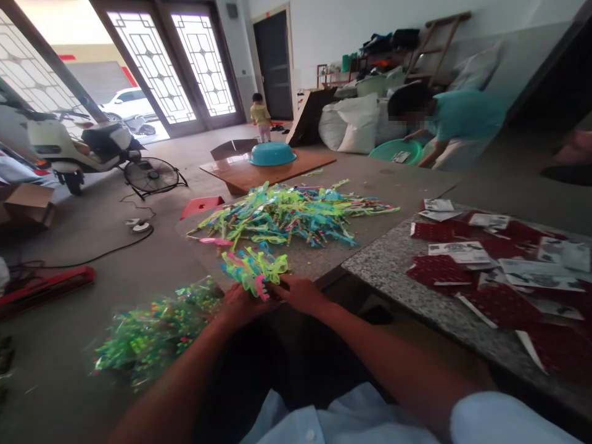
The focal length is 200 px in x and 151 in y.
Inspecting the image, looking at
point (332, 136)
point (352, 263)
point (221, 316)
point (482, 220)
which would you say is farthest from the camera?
point (332, 136)

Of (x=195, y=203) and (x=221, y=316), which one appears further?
(x=195, y=203)

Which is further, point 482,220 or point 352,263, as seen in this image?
point 482,220

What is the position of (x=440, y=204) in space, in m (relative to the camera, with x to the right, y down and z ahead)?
(0.540, -0.084, 0.782)

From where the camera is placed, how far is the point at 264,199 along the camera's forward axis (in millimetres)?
745

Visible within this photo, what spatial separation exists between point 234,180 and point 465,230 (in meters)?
1.07

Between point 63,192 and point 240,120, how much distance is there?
457.9 centimetres

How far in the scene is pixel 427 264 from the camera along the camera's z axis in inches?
21.71

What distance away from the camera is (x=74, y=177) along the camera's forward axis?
206.9cm

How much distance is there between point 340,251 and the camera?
2.045 ft

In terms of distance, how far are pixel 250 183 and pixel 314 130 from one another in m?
2.40

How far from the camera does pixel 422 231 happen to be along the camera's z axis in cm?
67.2

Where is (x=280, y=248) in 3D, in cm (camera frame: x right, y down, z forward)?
(-5.1, 11.7, 63.6)

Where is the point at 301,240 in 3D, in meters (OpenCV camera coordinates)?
(0.016, 0.083, 0.654)

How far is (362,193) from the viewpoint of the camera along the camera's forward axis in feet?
3.03

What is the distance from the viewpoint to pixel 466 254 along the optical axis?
1.803ft

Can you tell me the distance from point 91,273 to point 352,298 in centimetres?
155.2

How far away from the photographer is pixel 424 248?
623 millimetres

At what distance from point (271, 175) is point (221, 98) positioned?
16.825 feet

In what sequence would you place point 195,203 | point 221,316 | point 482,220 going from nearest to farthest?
point 221,316
point 482,220
point 195,203

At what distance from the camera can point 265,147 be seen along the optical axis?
1274 mm

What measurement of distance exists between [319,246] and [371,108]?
2.51 meters
